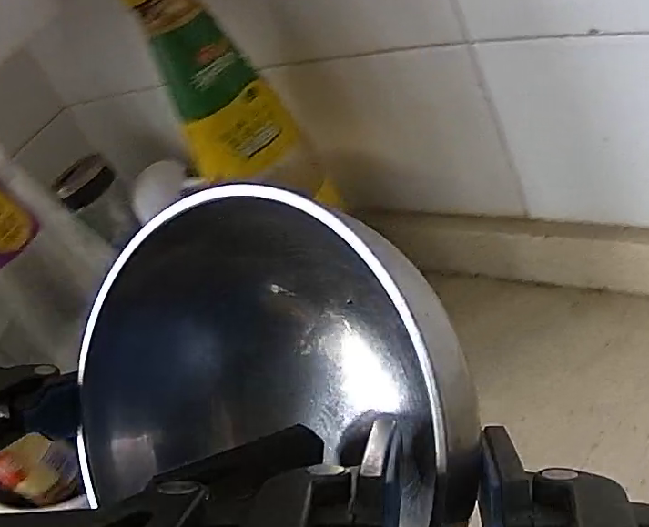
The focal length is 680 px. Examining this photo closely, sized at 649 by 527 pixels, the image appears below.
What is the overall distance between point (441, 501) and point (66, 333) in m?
0.288

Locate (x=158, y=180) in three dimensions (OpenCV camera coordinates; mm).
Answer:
(-138, -68, 544)

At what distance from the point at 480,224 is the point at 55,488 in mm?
322

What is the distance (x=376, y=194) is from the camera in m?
0.470

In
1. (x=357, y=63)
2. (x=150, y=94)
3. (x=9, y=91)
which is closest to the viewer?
(x=357, y=63)

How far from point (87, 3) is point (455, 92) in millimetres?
311

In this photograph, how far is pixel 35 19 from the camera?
0.336 m

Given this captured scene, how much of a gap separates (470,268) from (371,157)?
0.100 m

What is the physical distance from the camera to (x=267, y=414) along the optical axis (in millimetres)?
172

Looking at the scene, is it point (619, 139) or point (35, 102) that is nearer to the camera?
point (619, 139)

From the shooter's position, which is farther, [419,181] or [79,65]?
[79,65]

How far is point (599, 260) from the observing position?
14.78 inches

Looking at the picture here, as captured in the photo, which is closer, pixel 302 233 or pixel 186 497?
pixel 186 497

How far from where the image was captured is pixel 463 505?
0.113 meters

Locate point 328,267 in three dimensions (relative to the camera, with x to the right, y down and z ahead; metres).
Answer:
(0.001, 0.001, 0.156)

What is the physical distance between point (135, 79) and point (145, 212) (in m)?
0.110

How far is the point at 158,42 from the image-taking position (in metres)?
0.354

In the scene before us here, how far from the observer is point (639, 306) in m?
0.369

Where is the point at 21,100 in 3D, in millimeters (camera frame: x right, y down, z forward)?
(-296, -154, 592)

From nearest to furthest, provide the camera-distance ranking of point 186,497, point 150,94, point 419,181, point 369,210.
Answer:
point 186,497 → point 419,181 → point 369,210 → point 150,94

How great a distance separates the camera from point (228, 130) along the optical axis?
37.6 cm

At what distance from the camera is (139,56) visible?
0.502 meters

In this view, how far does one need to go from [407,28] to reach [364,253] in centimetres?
26.3
